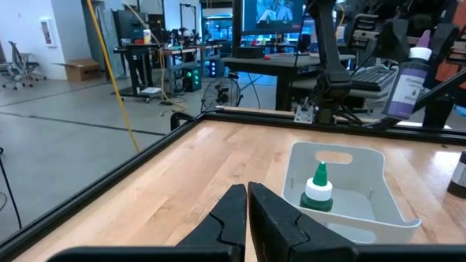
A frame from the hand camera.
For the fingers to line up with the purple bottle at (x=412, y=72), the hand should shift 9.7 inches to the right.
For the fingers to line up with the placed bottle at (x=316, y=200), the hand should shift 3.7 inches to the right.
For the fingers to line up with the white cap at (x=419, y=52), the hand should shift 10.0 inches to the right.
Along where the gripper points, the separation between its tips and the placed bottle at (x=316, y=200) is 5.8 inches.
In the gripper's frame, the purple bottle at (x=412, y=72)'s up/down displacement from the approach line is 1.2 inches up.
